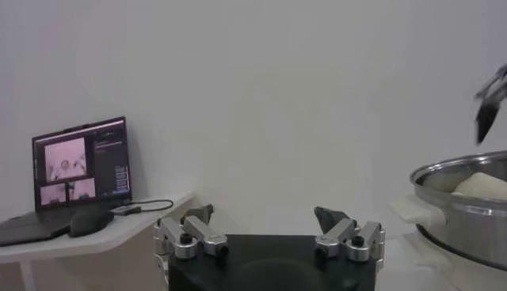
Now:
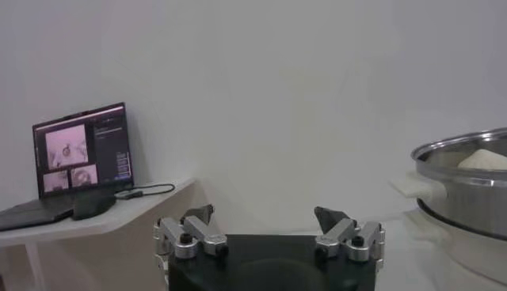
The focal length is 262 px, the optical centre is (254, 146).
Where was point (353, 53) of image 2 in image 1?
[352, 72]
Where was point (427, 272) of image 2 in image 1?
out of view
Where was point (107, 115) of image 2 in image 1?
[107, 128]
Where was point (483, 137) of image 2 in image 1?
[480, 160]
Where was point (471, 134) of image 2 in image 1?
[468, 157]
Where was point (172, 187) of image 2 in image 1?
[170, 203]
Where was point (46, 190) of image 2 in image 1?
[43, 203]
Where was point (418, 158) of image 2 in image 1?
[416, 181]
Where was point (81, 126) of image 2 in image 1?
[81, 140]
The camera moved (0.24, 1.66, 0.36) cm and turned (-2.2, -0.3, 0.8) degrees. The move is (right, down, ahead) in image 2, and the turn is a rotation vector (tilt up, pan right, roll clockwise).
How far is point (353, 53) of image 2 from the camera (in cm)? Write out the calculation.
In image 1: (352, 72)
Lens distortion: small
Without the rotation = (352, 72) rotated by (2.2, 0.3, -0.8) degrees = (354, 59)
Shift in y = 59 - 53 = 6 px, too small to triangulate
Depth by eye ≈ 65.4 cm
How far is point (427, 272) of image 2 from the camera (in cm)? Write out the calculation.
In image 1: out of view, so can't triangulate
Depth by eye ≈ 45.7 cm
